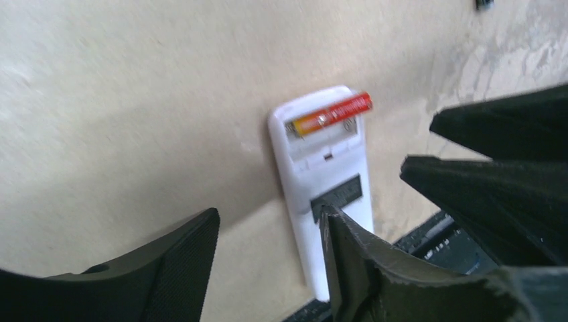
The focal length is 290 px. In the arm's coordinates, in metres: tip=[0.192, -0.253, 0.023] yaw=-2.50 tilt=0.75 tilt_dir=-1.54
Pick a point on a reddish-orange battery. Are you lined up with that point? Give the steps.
Reddish-orange battery: pixel (343, 110)
Spot straight below the gripper: (259, 200)
Offset right in the image ≈ 0.040 m
Offset up in the image ≈ 0.050 m
Image right, in the arm's axes = (cos(yaw), sin(yaw)) = (cos(-2.50), sin(-2.50)) = (-0.801, -0.598)
Image up, in the arm's axes = (-sin(yaw), cos(yaw)) = (0.598, -0.801)
Move = offset right * image right + offset up * image up = 0.040 * (-0.801, -0.598) + 0.050 * (0.598, -0.801) = (-0.002, -0.064) m
Goal = tip + move = (0.192, -0.253) + (-0.002, -0.064) = (0.190, -0.317) m
Distance to move = sqrt((-0.002)^2 + (-0.064)^2) = 0.064 m
Lined up (within 0.02 m)? 0.064 >= 0.02, so no
